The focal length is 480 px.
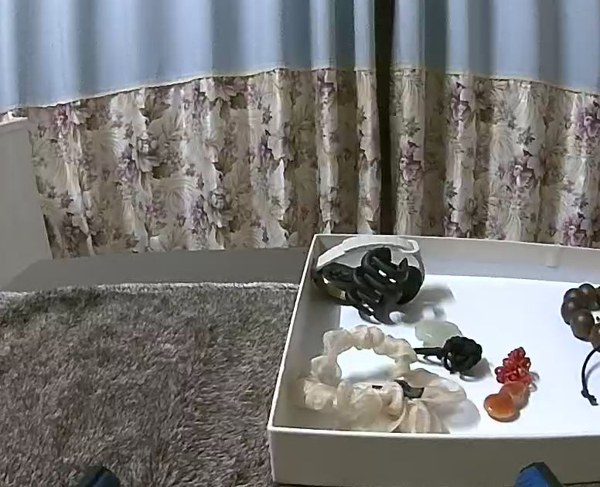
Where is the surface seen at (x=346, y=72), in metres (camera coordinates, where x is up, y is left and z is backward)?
(0.523, -0.135, -1.383)

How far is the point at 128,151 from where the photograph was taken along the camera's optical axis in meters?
1.520

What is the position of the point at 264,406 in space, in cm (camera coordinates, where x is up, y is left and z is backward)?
(-8.7, 2.0, -24.6)

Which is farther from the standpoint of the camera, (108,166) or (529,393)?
(108,166)

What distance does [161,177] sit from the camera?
1541mm

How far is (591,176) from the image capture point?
1410mm

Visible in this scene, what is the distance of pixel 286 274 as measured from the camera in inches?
16.50

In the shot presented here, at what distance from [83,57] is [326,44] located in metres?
0.778

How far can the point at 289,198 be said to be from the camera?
149.1cm

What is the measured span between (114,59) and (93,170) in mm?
384

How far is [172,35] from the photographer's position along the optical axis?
137.5 centimetres

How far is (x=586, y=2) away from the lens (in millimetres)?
1228

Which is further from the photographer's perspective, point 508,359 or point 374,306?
point 374,306

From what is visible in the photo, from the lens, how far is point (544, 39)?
1.279 meters

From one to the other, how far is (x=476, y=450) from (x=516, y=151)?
4.613 ft

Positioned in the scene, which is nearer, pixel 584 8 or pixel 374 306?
pixel 374 306

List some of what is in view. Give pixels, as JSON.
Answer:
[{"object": "white band", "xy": [368, 243]}]

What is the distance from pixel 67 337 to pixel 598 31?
167.7cm
